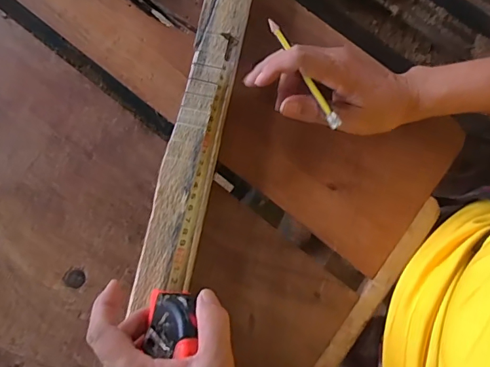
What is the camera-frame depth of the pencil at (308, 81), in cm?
35.2
